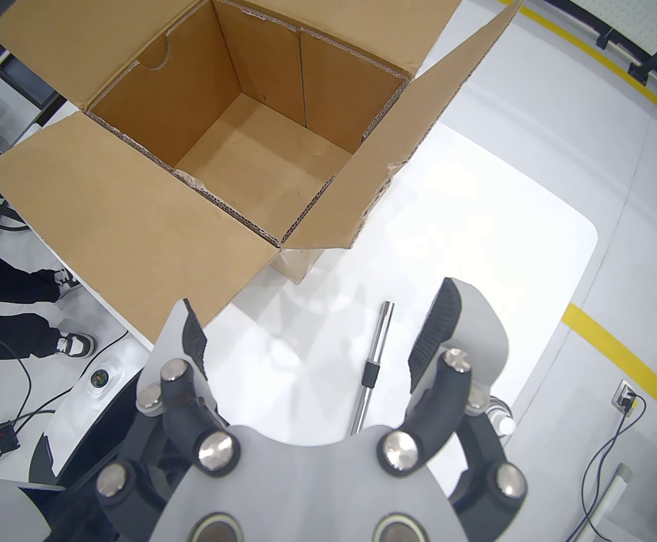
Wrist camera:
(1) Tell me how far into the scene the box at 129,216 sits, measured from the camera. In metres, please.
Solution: 0.207 m
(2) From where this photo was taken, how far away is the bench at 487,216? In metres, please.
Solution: 0.380 m
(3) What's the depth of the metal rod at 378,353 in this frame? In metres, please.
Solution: 0.351 m
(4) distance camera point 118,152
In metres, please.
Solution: 0.238 m
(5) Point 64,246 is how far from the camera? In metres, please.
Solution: 0.190 m
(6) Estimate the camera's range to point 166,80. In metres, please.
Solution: 0.319 m
